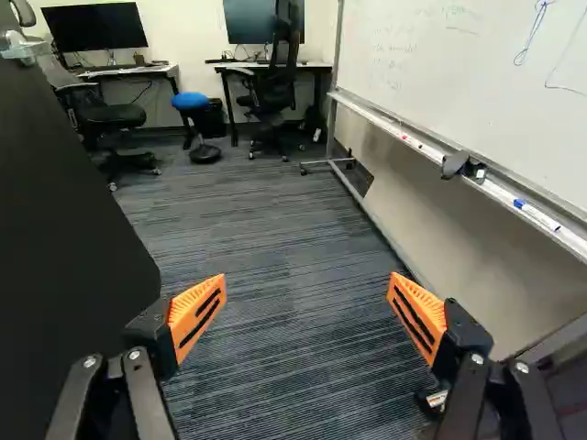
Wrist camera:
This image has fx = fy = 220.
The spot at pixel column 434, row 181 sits 1.05 m from the camera.
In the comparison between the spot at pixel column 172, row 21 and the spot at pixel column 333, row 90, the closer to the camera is the spot at pixel column 333, row 90.
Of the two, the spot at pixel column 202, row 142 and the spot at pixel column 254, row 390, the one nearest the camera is the spot at pixel column 254, row 390.
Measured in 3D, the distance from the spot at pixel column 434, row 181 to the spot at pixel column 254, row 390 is 1.20 m.
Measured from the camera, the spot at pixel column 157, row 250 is 1.35 m away.
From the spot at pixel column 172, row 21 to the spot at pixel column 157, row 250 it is 2.54 m.
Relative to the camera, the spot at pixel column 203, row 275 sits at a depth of 1.22 m.
